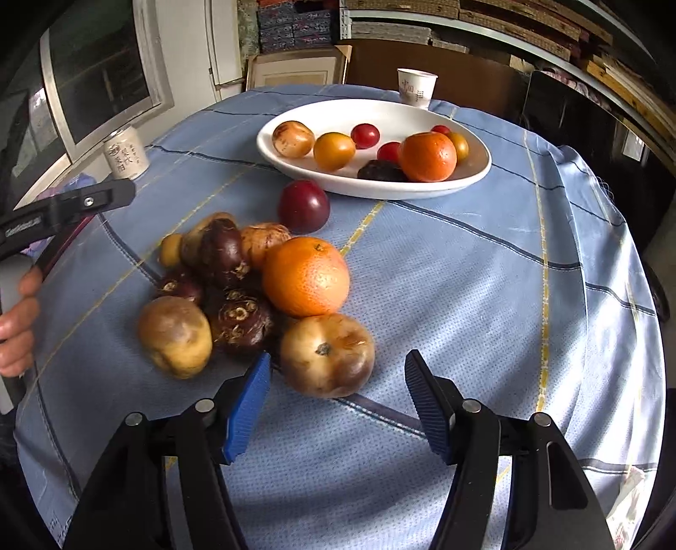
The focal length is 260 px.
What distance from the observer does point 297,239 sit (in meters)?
0.137

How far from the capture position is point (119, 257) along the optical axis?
0.627 feet

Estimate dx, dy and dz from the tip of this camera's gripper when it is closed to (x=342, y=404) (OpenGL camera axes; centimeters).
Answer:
(0.0, -2.3, 0.5)

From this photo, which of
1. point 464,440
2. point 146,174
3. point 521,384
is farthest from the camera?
point 146,174

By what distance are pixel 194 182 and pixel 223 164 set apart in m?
0.043

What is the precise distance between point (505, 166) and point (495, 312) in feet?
0.836

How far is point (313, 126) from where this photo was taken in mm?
299

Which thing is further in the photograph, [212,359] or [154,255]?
[154,255]

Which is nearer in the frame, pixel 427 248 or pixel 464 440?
pixel 464 440

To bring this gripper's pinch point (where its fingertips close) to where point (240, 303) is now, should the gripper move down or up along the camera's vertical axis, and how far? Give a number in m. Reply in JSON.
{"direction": "up", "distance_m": 0.029}

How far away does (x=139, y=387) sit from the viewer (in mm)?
119

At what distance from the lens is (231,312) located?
13.2cm

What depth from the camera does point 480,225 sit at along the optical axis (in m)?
0.202

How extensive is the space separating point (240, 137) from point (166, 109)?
1.190 metres

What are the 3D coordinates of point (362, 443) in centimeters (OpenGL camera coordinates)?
(1.1, -7.7, -11.3)

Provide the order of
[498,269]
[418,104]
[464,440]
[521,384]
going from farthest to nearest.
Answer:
[418,104], [498,269], [521,384], [464,440]

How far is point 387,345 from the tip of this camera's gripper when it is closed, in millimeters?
30

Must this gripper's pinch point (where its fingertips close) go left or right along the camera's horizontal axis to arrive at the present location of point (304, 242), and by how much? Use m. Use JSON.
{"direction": "left", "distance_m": 0.020}

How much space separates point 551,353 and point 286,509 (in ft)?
0.585

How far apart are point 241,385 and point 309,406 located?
0.049 m

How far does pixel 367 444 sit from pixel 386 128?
1.190ft

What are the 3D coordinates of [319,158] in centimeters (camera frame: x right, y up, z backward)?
(-1.9, 12.0, -21.9)

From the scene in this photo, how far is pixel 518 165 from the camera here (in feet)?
0.944

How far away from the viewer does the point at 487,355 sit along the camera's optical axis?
137mm

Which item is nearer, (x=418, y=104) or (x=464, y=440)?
(x=464, y=440)

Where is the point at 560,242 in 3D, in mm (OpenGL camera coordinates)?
(219, 46, -185)

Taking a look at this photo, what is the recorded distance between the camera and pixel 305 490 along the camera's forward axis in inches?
3.80
